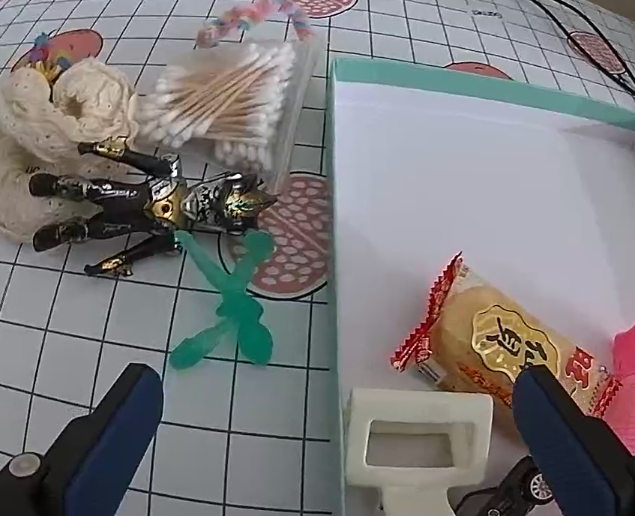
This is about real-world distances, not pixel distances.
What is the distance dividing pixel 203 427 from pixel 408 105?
0.220 m

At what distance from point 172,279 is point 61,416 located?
8.1 centimetres

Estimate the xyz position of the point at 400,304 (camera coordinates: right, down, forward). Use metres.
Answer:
(0.038, 0.022, 0.210)

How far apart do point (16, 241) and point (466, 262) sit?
0.227 meters

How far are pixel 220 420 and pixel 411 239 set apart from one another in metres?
0.126

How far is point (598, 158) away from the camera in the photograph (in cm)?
28.1

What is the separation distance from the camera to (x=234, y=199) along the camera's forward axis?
0.704 ft

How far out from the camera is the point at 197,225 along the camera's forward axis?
212mm

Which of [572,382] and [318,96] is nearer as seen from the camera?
[572,382]

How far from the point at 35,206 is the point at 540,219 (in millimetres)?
273

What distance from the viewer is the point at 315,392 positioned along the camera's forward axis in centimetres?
18.7

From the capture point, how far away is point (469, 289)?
0.631 feet

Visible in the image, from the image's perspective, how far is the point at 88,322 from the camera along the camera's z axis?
0.184 m

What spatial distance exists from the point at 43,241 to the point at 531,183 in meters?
0.273

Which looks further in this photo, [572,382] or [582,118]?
[582,118]

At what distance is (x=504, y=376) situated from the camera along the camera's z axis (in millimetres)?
175

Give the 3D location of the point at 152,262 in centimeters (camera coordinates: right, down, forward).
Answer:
(-7.7, 0.2, 20.6)

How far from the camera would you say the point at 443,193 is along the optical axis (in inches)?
9.67

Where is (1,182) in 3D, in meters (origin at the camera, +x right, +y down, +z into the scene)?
(-0.164, -0.036, 0.195)

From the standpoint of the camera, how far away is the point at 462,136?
0.270 meters
